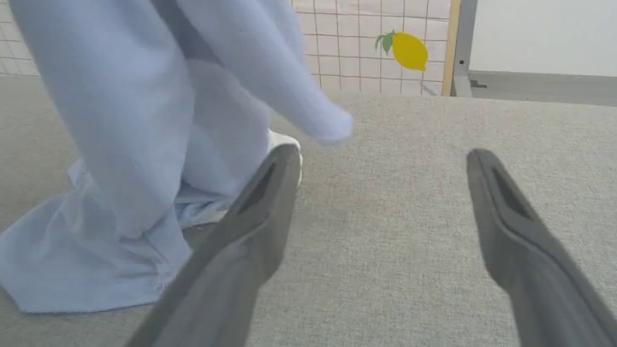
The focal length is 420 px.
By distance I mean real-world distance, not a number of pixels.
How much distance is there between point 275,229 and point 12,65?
1.402 metres

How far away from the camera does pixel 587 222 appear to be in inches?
11.04

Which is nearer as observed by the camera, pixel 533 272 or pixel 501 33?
pixel 533 272

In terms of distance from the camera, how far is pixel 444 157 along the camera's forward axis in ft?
1.149

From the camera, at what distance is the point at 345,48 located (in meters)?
0.934

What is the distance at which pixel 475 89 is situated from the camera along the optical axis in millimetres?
1082

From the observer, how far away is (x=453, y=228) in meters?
0.287

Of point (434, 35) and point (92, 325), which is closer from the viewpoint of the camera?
point (92, 325)

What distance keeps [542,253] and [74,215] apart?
30.2cm

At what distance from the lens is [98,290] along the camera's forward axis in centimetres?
28.1

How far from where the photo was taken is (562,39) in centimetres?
94.4

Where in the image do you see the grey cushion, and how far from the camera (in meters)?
[590, 172], 0.322 meters

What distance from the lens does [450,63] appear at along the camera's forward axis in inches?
34.98

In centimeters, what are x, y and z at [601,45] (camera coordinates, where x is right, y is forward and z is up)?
(73.1, 92.9, 31.4)

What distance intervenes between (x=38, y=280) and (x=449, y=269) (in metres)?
0.252

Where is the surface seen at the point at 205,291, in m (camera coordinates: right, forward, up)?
(-0.016, 0.074, -0.019)

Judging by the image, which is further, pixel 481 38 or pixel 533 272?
pixel 481 38

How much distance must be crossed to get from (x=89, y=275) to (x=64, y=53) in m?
0.163
